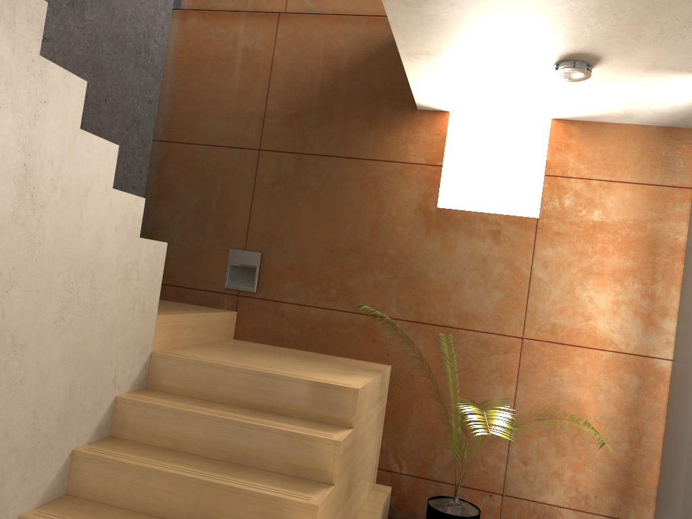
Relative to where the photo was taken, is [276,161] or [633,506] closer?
[633,506]

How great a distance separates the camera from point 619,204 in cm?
345

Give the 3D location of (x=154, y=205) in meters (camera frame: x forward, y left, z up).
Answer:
(4.10, 1.31, 0.37)

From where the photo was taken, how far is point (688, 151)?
11.1ft

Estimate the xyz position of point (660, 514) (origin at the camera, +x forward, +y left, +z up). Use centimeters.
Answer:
(320, -168, -136)

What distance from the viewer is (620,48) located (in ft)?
8.30

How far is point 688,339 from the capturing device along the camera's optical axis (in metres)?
3.12

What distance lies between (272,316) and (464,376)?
126cm

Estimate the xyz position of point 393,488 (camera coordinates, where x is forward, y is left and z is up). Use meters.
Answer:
(3.62, -0.29, -1.38)

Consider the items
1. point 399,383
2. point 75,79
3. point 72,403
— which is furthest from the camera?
point 399,383

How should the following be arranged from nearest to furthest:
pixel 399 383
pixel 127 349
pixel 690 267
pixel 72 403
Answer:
pixel 72 403
pixel 127 349
pixel 690 267
pixel 399 383

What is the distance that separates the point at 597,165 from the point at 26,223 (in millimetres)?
2967

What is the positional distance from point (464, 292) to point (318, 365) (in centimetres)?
100

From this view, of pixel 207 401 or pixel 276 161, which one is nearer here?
pixel 207 401

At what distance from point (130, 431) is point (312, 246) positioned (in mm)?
1629

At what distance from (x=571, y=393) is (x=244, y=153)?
2.52 meters

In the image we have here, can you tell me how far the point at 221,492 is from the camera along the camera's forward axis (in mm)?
2287

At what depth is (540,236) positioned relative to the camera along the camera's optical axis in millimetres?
3534

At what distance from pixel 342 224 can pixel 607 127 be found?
5.48 ft

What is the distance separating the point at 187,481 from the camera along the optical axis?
2.32m

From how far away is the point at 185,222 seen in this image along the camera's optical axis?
4.05 meters

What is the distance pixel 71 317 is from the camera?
233 centimetres
